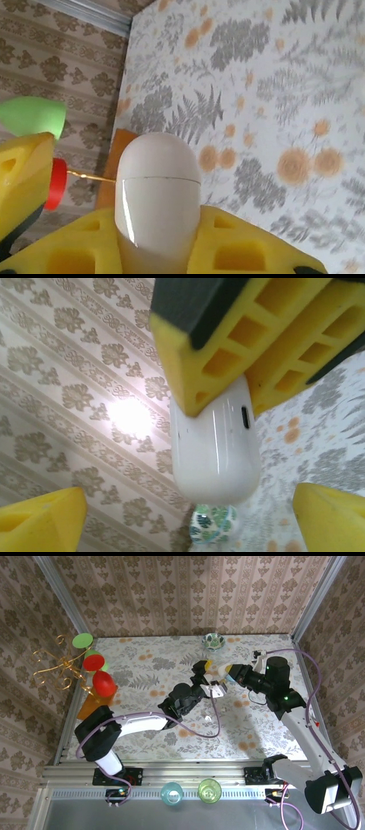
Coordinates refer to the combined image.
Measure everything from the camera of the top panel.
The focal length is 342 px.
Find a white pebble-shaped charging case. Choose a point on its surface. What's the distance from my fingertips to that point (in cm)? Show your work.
Where the fingertips would meet: pixel (154, 228), depth: about 9.3 cm
White pebble-shaped charging case: pixel (156, 182), depth: about 7.7 cm
Forward = object depth - fingertip depth = 7.7 - 9.3 = -1.6 cm
Right of the fingertips: about 0.0 cm
Down from the fingertips: about -1.7 cm
Straight-line distance = sqrt(forward^2 + right^2 + down^2) = sqrt((-1.6)^2 + 0.0^2 + (-1.7)^2) = 2.3 cm
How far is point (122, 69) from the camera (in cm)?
96.6
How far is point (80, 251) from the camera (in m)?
0.070
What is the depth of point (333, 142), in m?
0.354
